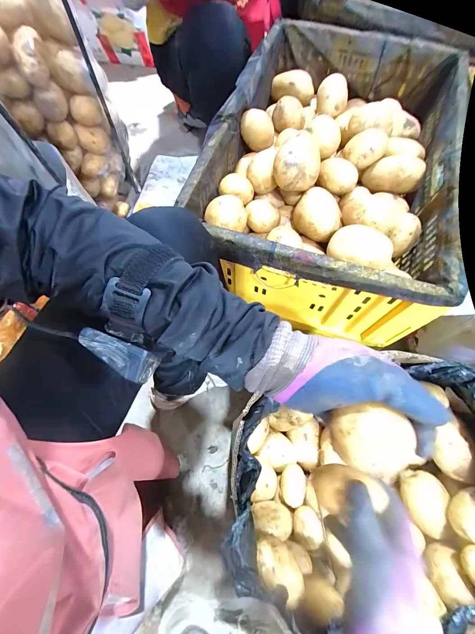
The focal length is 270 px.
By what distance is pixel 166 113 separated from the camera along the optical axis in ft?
3.64

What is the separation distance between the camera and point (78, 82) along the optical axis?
0.67 m

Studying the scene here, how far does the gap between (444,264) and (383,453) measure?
0.29 m

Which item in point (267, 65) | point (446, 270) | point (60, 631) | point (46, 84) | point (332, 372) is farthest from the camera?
point (46, 84)

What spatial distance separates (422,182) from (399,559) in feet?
1.80

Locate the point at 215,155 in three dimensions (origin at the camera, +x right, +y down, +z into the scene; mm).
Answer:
(-36, -259, 440)

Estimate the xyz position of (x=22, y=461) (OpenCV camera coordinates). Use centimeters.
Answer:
(-18.5, 12.4, 23.5)

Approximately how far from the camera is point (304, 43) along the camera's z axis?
0.59 metres

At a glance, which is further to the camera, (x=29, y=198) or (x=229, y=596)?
(x=229, y=596)

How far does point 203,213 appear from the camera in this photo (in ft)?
1.53

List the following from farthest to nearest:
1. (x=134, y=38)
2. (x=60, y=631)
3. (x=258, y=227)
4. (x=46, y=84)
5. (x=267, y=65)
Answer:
(x=134, y=38), (x=46, y=84), (x=267, y=65), (x=258, y=227), (x=60, y=631)

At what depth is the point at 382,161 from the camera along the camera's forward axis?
1.635 ft

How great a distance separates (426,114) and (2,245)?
33.57 inches

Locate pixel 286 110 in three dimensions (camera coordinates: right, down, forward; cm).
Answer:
(9.5, -39.7, 52.7)

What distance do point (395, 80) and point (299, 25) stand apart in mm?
244

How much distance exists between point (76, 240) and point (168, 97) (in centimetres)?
108.3

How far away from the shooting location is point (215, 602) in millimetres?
569

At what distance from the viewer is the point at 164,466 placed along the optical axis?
1.813ft

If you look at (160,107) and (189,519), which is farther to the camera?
(160,107)

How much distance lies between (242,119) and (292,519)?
0.76 meters

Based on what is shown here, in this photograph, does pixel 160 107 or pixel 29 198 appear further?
pixel 160 107

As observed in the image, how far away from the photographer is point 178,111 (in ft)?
3.31

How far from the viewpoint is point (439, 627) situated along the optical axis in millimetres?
367
